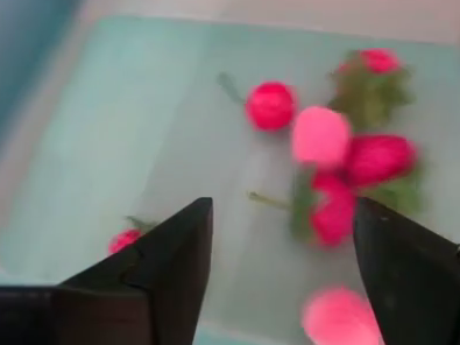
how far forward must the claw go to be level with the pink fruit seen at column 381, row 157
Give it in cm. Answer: 5.0 cm
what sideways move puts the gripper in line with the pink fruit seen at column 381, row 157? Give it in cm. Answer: 4.4 cm right
